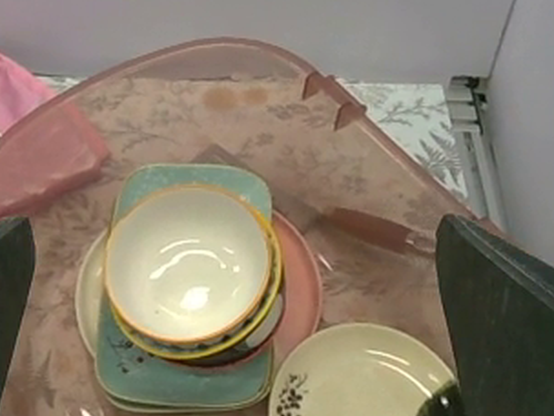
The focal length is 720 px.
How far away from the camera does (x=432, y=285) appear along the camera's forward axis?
2.136 ft

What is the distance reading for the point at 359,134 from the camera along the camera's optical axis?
559 mm

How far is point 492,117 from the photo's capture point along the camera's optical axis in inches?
31.52

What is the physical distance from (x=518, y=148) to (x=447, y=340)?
0.216 metres

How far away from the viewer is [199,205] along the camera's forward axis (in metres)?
0.501

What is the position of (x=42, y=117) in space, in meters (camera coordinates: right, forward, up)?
(-0.181, 0.540, 0.070)

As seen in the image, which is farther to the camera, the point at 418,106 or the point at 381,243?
the point at 418,106

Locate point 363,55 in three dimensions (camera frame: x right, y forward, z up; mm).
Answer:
(97, 799, 172)

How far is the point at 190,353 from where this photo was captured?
0.466 m

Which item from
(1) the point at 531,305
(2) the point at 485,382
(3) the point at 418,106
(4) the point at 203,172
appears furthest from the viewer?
(3) the point at 418,106

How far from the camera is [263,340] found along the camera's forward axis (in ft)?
1.675

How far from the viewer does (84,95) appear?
0.558 m

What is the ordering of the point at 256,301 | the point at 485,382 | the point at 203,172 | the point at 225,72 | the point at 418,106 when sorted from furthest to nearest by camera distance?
the point at 418,106 → the point at 203,172 → the point at 225,72 → the point at 256,301 → the point at 485,382

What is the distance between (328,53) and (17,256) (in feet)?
2.275

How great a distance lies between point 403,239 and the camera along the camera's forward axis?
59.3cm

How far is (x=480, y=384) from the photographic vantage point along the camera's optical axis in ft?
0.415

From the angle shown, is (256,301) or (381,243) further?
(381,243)

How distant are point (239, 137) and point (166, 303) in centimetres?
23.2

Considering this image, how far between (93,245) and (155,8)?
27.0cm

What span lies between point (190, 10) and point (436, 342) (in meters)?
0.415

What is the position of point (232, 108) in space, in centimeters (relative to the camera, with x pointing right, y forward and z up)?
(-4.1, 65.0, 9.1)

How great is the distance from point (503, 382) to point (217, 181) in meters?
0.539

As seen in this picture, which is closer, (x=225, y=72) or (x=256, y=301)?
(x=256, y=301)
